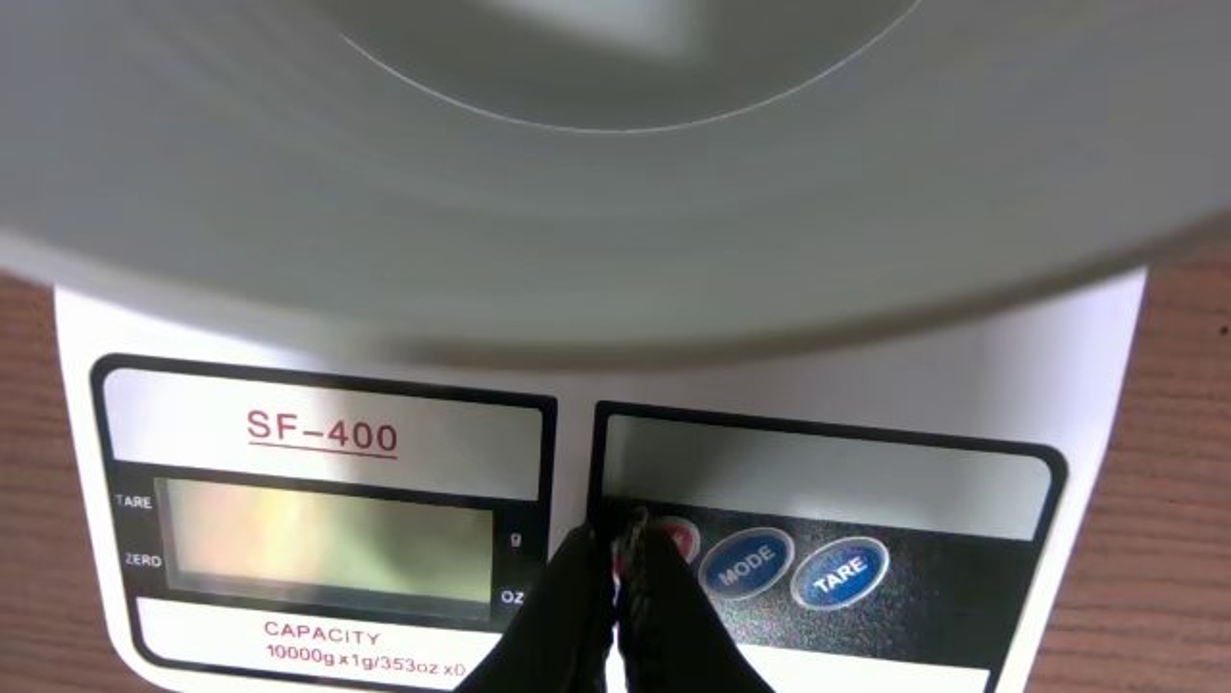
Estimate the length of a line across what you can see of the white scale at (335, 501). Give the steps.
Real span ~ 15.2 cm
Edges: (86, 497), (1094, 482)
Span in the image = sqrt((1094 - 86)**2 + (497 - 482)**2) = 1008 px
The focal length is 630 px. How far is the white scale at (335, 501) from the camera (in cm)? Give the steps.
Depth = focal length * real span / span in the image = 630 * 15.2 / 1008 = 9.5 cm
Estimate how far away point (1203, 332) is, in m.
0.104
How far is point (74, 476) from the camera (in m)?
0.116
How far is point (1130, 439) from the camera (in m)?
0.107
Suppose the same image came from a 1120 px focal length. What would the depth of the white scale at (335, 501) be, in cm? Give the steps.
Depth = focal length * real span / span in the image = 1120 * 15.2 / 1008 = 16.9 cm
